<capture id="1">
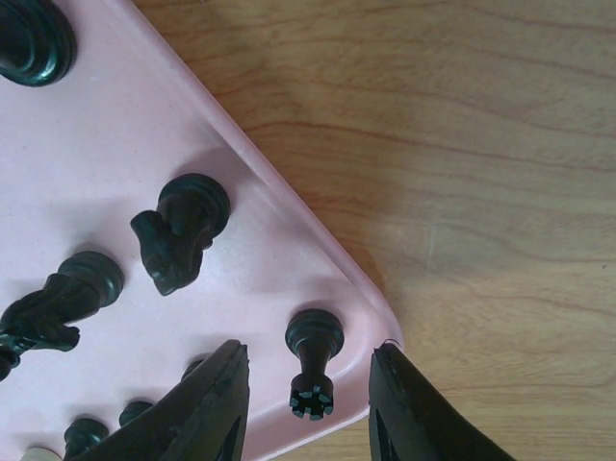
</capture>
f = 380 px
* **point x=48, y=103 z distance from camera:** 3.5 in
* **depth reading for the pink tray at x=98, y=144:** 3.6 in
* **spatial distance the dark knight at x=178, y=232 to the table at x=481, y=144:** 2.9 in
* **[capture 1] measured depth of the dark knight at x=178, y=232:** 3.1 in
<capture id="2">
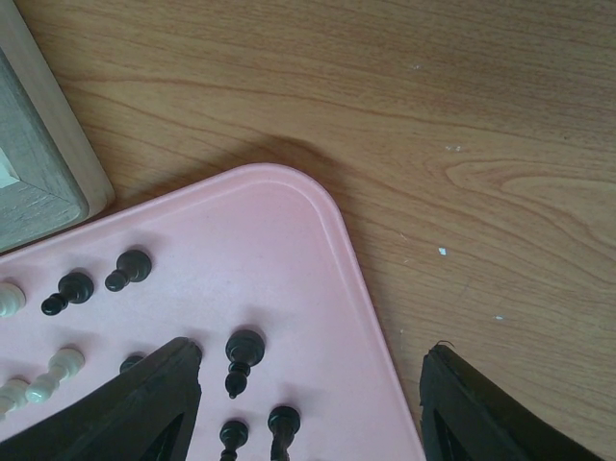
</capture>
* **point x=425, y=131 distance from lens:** 6.4 in
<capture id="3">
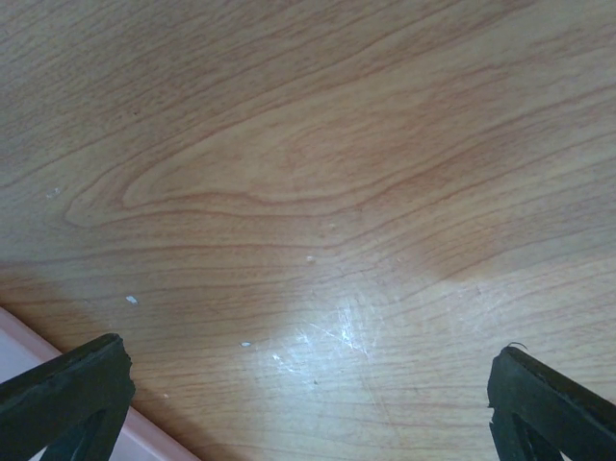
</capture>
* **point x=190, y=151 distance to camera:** 4.8 in
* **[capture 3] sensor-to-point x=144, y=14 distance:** 4.3 in
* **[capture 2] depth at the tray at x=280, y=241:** 6.9 in
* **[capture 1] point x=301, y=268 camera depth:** 4.2 in
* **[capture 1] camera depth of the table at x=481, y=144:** 3.5 in
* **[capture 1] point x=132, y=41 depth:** 3.2 in
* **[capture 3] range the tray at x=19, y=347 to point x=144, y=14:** 5.2 in
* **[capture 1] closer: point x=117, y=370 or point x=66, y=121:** Point x=66, y=121
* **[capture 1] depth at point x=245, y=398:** 3.9 in
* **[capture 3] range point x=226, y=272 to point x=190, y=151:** 1.7 in
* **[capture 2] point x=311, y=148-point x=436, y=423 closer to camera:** Point x=436, y=423
